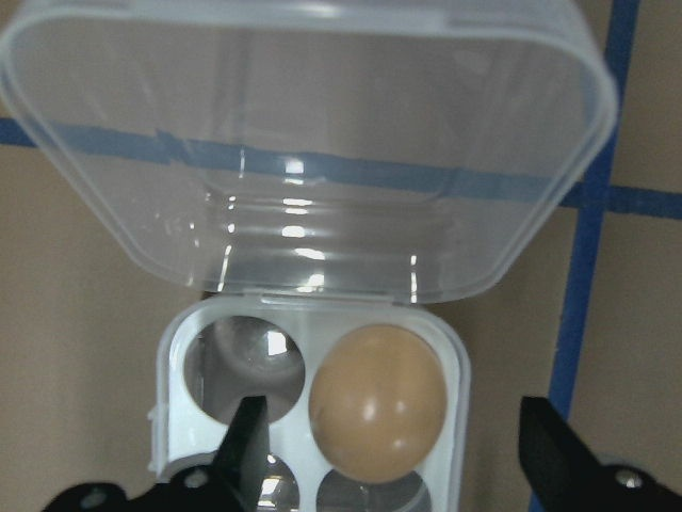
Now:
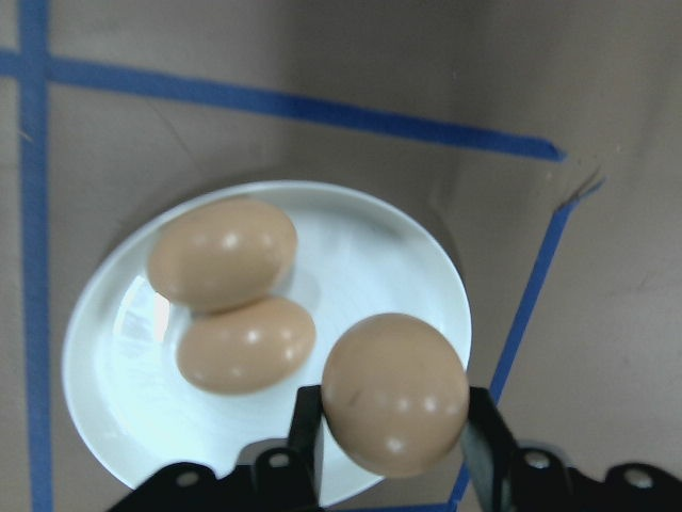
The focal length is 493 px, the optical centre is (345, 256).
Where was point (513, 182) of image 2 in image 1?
out of view
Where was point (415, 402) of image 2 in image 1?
moved
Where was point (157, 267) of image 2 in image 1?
out of view
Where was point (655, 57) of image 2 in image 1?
out of view
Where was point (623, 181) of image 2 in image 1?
out of view
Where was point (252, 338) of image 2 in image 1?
out of view
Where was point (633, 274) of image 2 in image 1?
out of view
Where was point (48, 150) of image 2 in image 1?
out of view
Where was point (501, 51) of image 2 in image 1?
out of view
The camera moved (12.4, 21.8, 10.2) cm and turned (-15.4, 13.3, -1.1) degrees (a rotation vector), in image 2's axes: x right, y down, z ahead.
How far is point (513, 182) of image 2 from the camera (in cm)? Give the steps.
Same point in image 1: out of view, so can't triangulate
Estimated depth ≈ 23.9 cm
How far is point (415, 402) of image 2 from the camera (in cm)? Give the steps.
Same point in image 1: it moved, so can't triangulate
Estimated depth ≈ 11.5 cm
